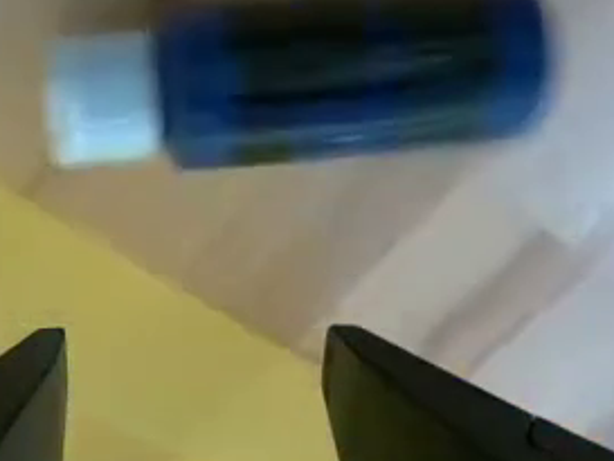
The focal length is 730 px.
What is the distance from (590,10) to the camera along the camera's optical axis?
18.6 centimetres

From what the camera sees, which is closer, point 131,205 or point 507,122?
point 507,122

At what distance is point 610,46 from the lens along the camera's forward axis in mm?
193

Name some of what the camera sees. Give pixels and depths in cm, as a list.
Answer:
- white cap (104, 100): 13.9 cm

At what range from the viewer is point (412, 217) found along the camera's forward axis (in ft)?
0.678

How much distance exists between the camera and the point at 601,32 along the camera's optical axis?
190mm

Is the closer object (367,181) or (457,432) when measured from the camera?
(457,432)

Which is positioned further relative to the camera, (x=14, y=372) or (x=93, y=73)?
(x=93, y=73)

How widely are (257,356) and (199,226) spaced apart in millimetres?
48

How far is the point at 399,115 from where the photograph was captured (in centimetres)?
15.4

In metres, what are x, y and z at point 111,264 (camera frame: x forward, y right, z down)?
(0.189, -0.052, 0.009)

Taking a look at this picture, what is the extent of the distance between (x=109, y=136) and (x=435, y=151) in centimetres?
8.9

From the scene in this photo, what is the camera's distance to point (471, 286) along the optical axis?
0.225m

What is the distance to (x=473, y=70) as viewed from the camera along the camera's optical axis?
15.3 centimetres

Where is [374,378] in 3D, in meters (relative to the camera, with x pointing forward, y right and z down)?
(0.091, 0.008, 0.018)

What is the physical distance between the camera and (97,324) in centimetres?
19.8

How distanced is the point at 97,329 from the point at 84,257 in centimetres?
2.5

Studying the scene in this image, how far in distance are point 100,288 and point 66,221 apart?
0.022 meters
